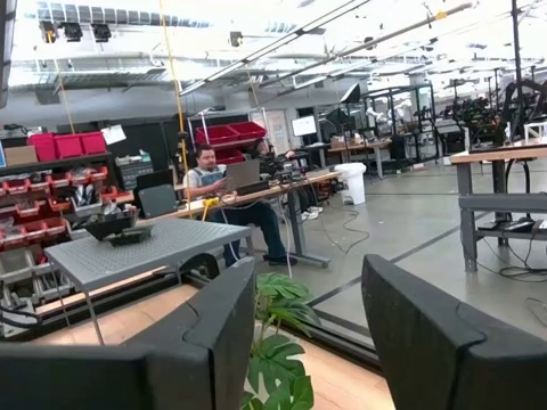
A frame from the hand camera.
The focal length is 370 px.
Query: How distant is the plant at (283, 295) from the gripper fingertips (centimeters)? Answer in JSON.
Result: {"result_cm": 26.5}
